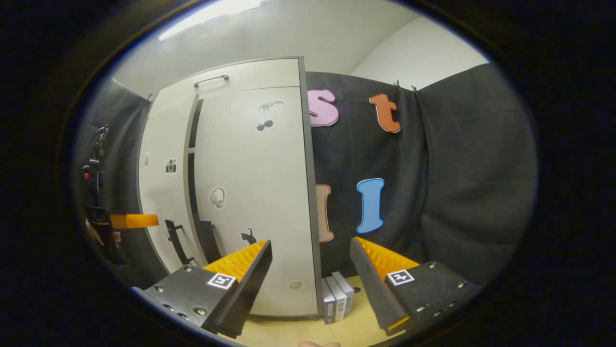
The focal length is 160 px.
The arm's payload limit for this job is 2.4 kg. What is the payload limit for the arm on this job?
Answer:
2.4 kg
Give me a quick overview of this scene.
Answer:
A wide, round camera view shows a pale cabinet-like unit with dark stickers on it, next to a black backdrop with large colourful letters. Two gripper jaws with orange tips and black-and-white markers reach in from the bottom. A light is on overhead.
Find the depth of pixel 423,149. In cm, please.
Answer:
68.4 centimetres
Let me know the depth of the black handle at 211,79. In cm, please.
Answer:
29.5 centimetres
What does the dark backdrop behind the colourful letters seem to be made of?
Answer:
It seems to be made of black fabric.
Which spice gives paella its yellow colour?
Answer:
Saffron
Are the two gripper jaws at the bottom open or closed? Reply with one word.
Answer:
Open
